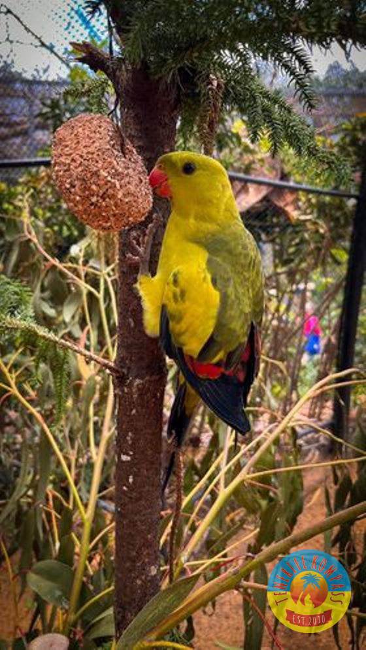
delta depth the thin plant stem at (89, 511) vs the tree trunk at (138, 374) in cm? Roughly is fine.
22 centimeters
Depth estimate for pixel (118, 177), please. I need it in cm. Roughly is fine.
88 centimeters
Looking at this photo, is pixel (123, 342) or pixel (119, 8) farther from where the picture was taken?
Pixel (123, 342)
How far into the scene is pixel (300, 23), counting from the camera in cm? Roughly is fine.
78 centimeters
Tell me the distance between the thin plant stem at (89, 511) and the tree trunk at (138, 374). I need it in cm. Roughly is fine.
30 centimeters
